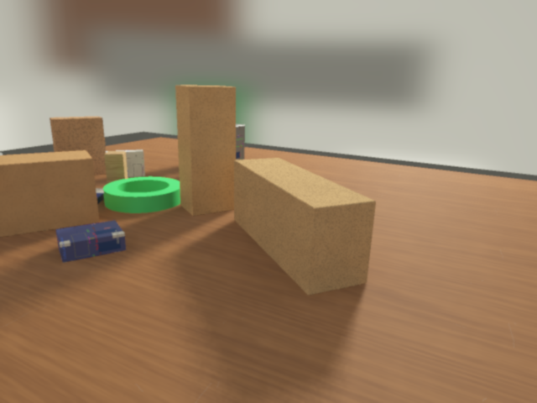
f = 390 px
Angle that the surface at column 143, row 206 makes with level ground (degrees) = 90
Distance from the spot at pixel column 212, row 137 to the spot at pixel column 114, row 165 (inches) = 8.1
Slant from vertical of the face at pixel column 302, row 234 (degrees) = 0
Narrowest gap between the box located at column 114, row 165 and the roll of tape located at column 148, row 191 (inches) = 0.4
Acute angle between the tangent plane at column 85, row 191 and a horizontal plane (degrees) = 90
